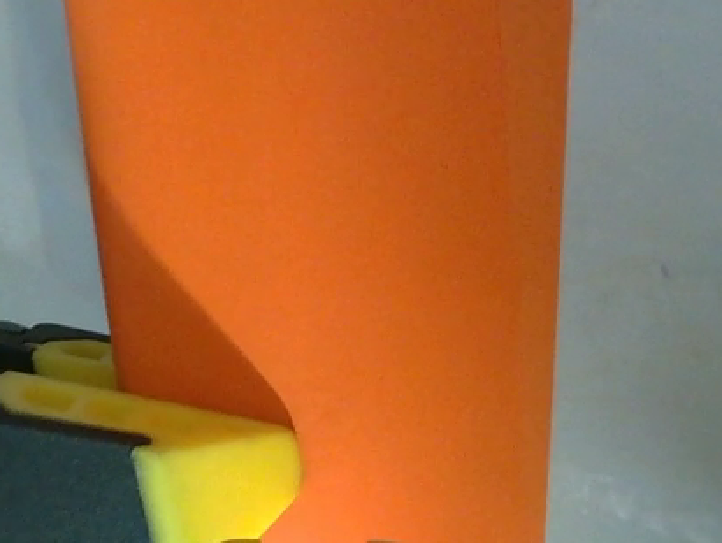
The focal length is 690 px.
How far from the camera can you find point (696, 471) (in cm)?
9.6

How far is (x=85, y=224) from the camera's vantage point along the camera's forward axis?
0.809 feet

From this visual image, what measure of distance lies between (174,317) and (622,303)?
0.088 metres

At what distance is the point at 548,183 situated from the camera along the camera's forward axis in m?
0.106

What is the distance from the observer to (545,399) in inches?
4.45

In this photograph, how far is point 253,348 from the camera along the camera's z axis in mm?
141

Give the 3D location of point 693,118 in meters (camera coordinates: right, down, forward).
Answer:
(0.041, -0.019, 0.090)

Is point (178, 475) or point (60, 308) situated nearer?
point (178, 475)

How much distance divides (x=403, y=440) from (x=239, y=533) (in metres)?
0.037

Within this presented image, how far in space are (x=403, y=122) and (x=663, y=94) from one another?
0.041m

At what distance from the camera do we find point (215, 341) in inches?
5.63

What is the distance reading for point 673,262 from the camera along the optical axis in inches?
3.72

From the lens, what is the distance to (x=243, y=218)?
13.5 centimetres

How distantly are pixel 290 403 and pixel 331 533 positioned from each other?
0.030 metres

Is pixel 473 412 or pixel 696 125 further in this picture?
pixel 473 412

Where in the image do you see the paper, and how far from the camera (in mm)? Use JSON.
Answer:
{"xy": [413, 255], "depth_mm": 123}

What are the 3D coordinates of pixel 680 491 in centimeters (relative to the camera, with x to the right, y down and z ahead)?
(4.5, 3.1, 9.9)
